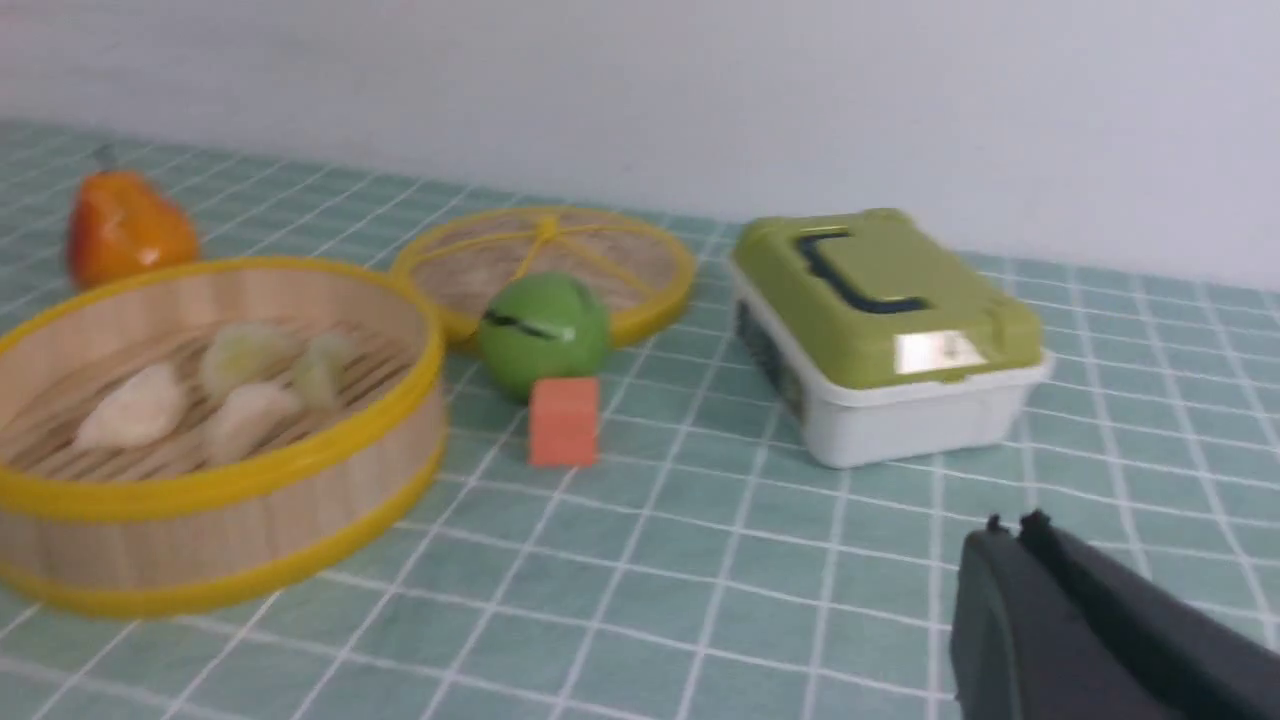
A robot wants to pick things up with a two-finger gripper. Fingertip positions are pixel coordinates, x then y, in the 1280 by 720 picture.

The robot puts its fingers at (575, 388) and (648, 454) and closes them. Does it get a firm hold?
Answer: No

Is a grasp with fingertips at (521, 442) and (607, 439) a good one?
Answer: Yes

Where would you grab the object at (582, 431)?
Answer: [[516, 435], [616, 435]]

